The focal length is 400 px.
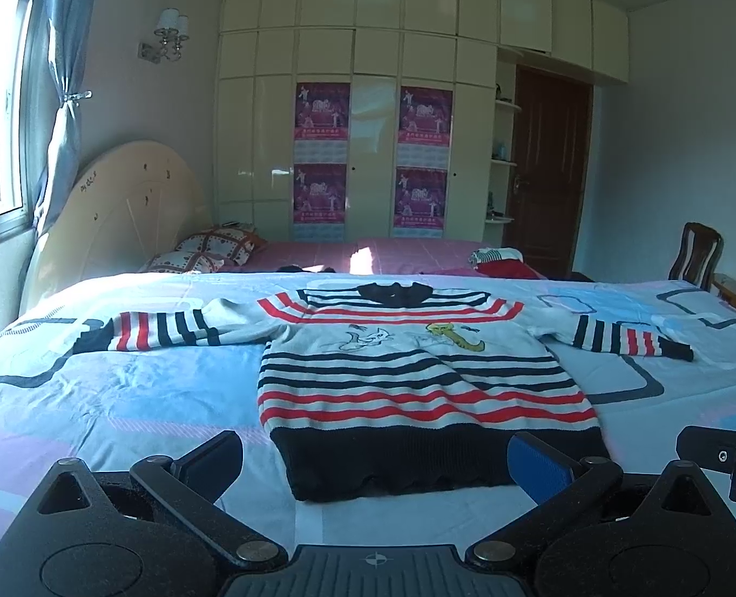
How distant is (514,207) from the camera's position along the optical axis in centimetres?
347.3

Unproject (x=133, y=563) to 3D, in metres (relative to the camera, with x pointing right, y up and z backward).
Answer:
(-0.039, -0.042, -0.048)

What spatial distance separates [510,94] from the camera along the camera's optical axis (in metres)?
3.052

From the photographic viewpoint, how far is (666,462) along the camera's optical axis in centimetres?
34.1

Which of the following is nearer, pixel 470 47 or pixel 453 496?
pixel 453 496

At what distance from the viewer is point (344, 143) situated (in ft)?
9.145

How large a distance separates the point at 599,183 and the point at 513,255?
217.5 cm

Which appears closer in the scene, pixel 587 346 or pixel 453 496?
pixel 453 496

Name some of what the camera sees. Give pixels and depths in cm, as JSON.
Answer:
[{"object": "small striped sweater", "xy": [420, 375], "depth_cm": 51.4}, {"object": "bed", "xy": [134, 397], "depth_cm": 43.7}, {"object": "brown door", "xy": [549, 165], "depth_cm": 334.4}, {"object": "wardrobe", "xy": [366, 143], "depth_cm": 280.1}, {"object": "headboard", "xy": [123, 213], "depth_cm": 145.6}]

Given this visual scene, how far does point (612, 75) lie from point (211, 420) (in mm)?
3798

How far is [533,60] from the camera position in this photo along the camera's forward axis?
2765mm

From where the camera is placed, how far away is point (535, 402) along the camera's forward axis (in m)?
0.460

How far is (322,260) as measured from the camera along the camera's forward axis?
2.162 meters

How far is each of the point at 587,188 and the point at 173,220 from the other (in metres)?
3.549

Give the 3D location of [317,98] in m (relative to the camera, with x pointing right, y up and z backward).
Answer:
(-0.364, 1.444, -2.650)

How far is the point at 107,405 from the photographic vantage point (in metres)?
0.412

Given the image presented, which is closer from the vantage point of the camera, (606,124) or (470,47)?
(470,47)

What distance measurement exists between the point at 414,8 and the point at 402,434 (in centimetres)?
305.9
